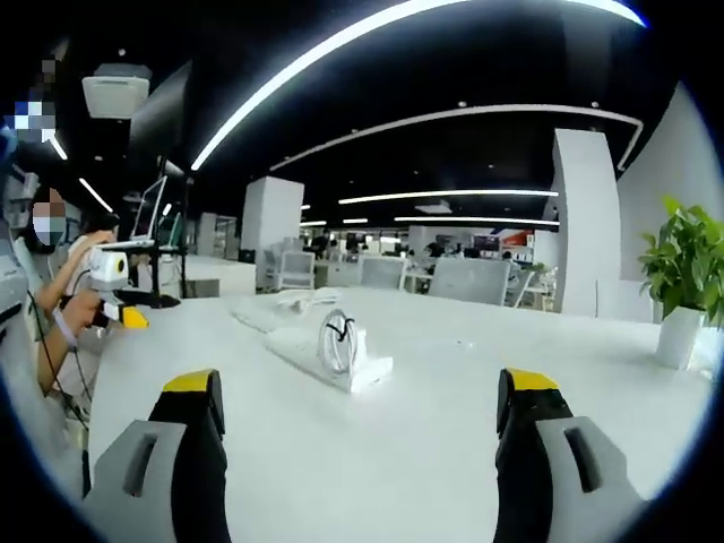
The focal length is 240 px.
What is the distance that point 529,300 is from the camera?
2.02 m

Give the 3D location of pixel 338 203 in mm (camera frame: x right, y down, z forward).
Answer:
(-502, -1466, 5054)

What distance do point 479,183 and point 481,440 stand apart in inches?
176.62

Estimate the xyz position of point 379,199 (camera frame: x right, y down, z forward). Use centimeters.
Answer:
(36.9, -147.6, 483.9)

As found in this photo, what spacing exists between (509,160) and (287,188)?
4239 mm

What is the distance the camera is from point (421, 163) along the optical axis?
3574 mm

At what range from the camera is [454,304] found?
2.845 feet

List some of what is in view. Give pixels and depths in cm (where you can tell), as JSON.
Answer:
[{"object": "coiled cable", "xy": [338, 339]}, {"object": "strip", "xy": [298, 343], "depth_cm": 34.3}, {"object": "potted plant", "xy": [683, 264]}]

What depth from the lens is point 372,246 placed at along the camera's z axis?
4617mm

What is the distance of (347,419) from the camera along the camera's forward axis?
0.692 ft

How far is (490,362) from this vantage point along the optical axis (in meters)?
0.35

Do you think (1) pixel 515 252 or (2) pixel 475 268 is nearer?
(2) pixel 475 268

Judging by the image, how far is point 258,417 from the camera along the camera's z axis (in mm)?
190

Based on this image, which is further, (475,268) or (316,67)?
(316,67)

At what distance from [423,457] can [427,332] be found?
391mm

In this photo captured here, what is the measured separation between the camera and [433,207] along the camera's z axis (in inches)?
175.84

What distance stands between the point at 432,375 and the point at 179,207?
1925mm

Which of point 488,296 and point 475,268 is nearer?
point 488,296
